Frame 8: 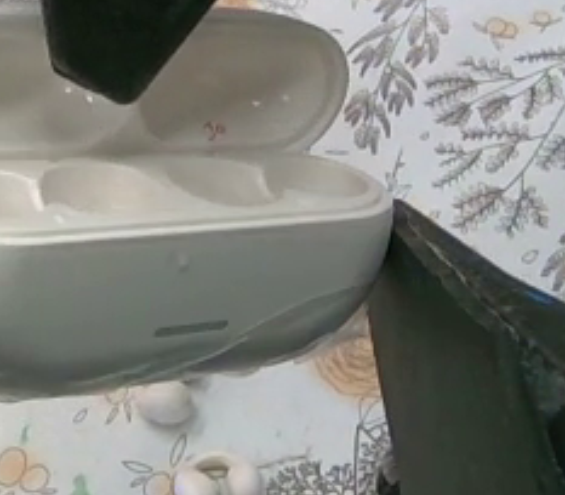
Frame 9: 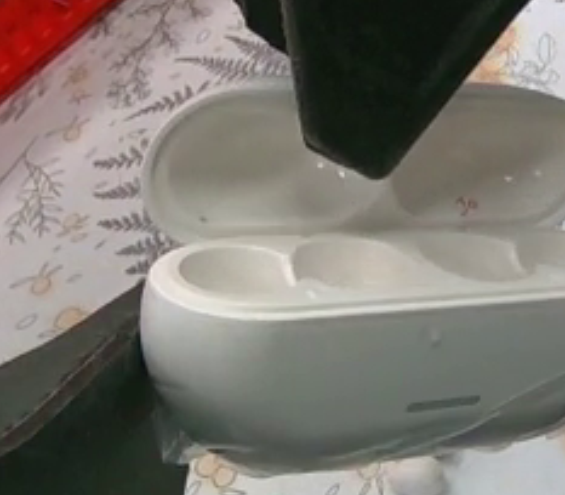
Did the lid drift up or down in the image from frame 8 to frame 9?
down
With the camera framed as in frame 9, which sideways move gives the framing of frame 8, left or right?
right
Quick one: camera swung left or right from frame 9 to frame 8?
right
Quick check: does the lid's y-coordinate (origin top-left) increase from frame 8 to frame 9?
yes
